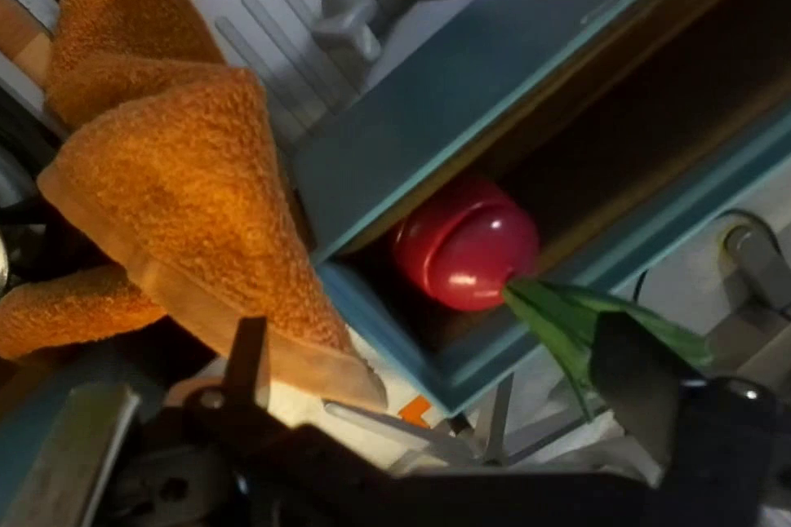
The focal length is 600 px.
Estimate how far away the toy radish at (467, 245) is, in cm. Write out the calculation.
Actual span: about 4.7 cm
Edge pixels: (422, 291), (513, 200)
Span in pixels = sqrt((513 - 422)^2 + (291 - 200)^2) = 129 px
Depth = focal length * actual span / span in pixels = 600 * 4.7 / 129 = 21.9 cm
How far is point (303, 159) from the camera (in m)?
0.282
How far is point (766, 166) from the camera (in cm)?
22.1
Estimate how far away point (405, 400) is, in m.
0.410
